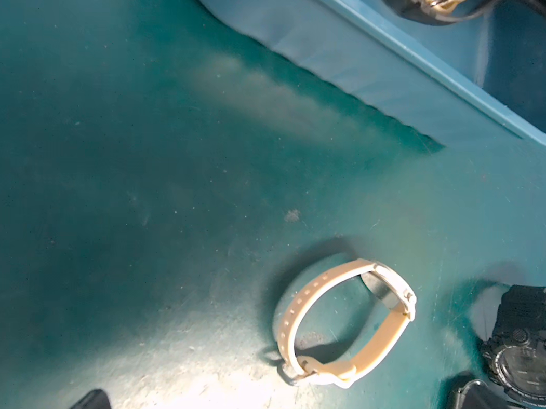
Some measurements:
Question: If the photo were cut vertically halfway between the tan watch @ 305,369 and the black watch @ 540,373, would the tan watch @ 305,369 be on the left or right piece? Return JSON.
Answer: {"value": "left"}

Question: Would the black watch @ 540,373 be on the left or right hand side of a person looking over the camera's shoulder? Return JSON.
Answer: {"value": "right"}

